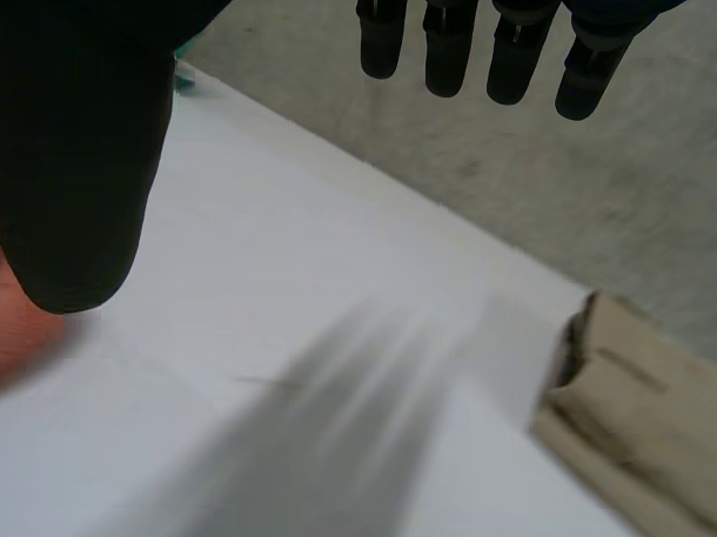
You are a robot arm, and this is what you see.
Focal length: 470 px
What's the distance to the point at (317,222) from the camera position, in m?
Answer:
0.467 m
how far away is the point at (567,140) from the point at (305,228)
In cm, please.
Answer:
40.0 cm
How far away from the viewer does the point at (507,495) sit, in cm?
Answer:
26.4 cm
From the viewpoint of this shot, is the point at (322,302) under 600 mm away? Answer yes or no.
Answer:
yes
